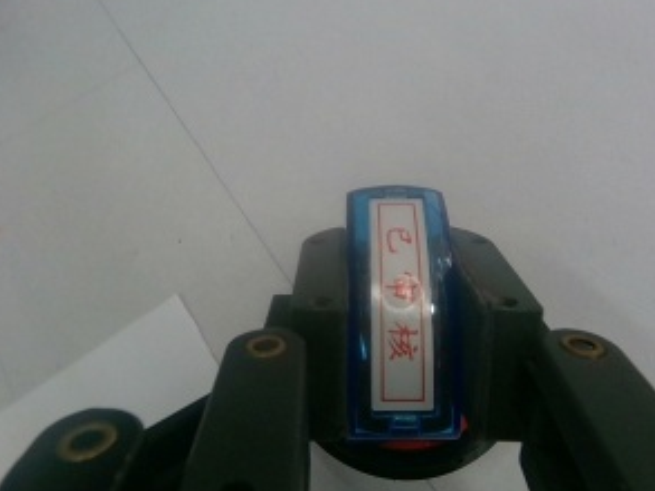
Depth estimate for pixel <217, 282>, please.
16.2 centimetres
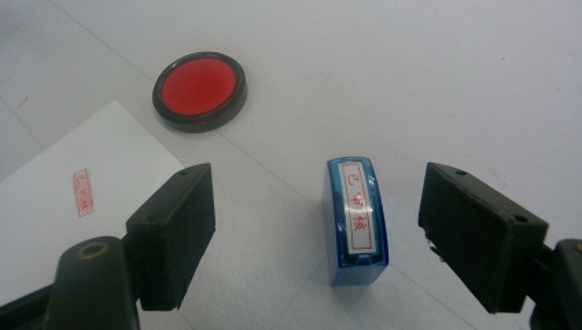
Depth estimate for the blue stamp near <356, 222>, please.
11.5 centimetres
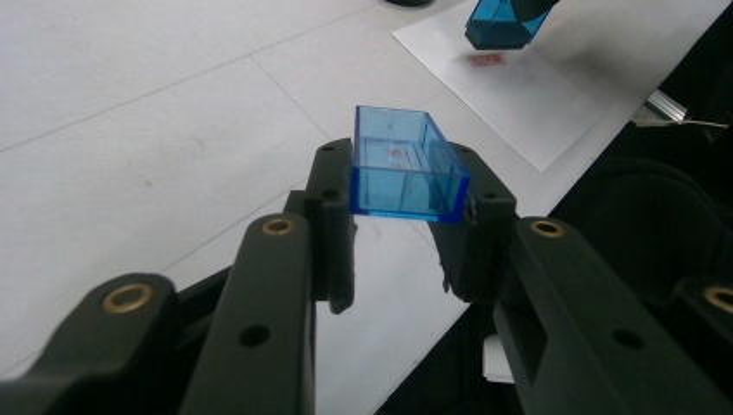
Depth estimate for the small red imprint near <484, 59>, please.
29.4 centimetres
